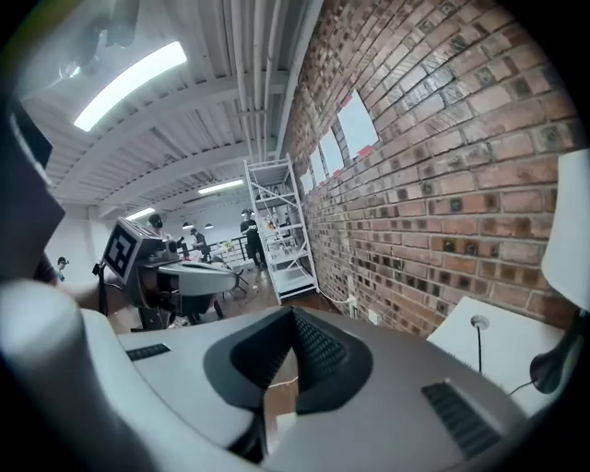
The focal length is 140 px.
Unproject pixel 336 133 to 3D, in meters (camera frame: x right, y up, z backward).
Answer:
(0.256, 0.614, -0.716)

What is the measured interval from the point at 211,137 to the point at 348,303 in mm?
3218

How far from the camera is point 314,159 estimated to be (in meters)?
1.092

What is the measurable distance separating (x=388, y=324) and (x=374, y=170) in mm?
826

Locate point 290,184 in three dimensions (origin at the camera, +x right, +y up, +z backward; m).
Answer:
(-0.047, 0.788, -2.137)

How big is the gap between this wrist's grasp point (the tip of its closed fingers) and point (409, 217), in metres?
0.568

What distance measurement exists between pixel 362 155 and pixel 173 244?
772 millimetres

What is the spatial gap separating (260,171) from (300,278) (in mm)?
1647

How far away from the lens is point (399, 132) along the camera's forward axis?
14.18 inches

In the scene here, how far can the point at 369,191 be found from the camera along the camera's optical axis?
62.0cm

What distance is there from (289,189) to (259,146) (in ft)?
3.219

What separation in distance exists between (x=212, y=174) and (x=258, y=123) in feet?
7.245

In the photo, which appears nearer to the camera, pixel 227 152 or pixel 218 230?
pixel 227 152

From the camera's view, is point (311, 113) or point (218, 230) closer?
point (311, 113)

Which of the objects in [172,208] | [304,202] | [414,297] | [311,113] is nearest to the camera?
[414,297]

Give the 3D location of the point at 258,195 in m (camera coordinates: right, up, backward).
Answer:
(-0.579, 0.634, -2.206)

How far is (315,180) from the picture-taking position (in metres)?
1.194

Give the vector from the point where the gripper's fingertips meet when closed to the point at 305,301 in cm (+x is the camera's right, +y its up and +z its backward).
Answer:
(16.2, -83.3, -160.7)

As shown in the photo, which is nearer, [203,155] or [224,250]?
[203,155]

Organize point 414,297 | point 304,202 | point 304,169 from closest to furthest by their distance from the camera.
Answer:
point 414,297, point 304,169, point 304,202

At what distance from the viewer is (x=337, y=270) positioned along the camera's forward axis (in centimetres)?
117.2

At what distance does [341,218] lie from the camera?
93.6cm

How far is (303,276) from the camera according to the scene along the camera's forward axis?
2134mm

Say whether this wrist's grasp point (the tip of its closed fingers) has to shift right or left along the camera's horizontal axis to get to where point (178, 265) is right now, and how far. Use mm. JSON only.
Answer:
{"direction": "left", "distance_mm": 149}

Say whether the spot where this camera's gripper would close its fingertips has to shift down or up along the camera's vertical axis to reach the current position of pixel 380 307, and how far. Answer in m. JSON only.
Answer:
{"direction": "down", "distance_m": 0.376}

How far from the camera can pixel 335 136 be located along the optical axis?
2.409ft

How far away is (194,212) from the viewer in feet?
11.910
